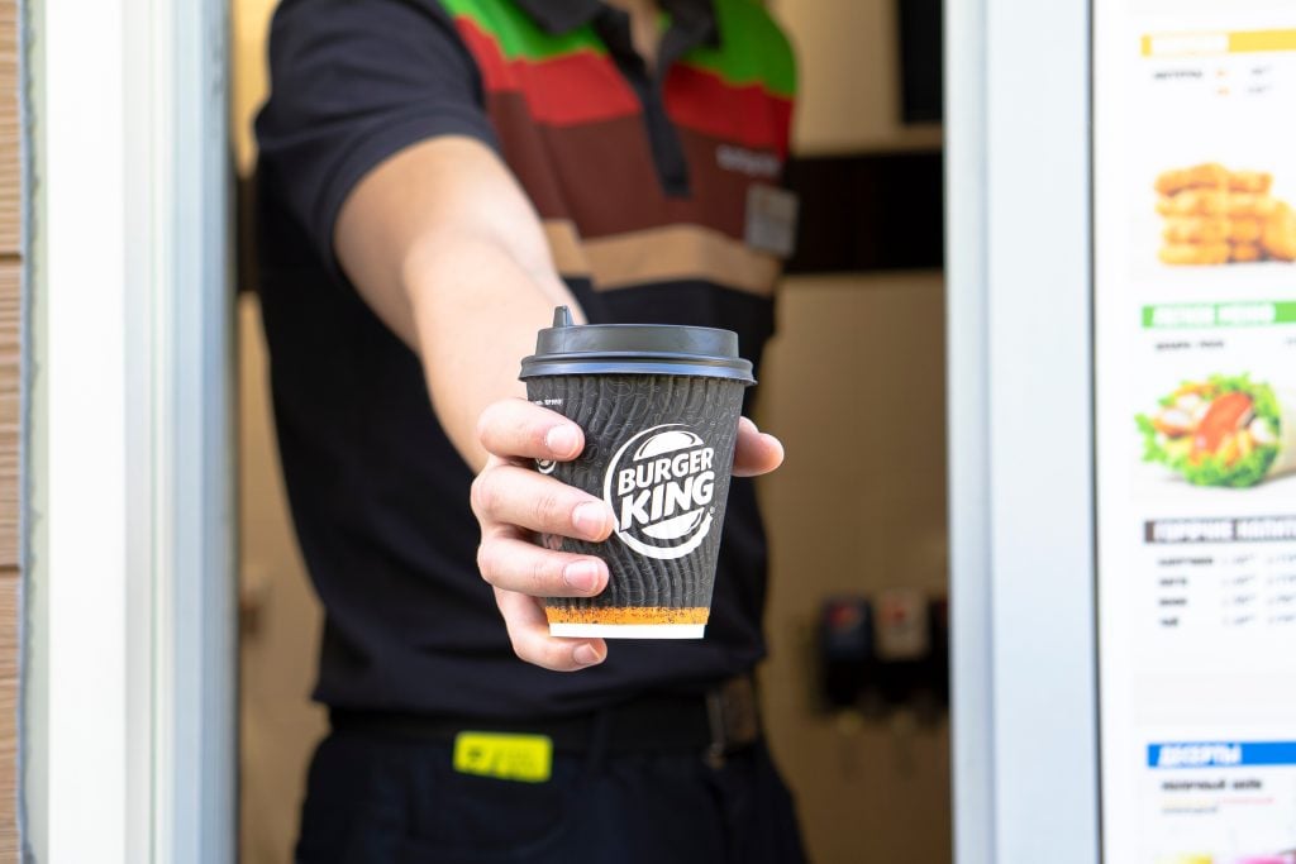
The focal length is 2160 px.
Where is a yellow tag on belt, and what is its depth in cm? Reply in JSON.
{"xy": [504, 755], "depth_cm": 151.1}
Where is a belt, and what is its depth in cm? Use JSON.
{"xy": [613, 725], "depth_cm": 151.7}
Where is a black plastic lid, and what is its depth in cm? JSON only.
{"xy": [635, 349], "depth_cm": 92.7}
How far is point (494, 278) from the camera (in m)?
1.18
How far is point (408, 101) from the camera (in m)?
1.30
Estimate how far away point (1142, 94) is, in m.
1.16
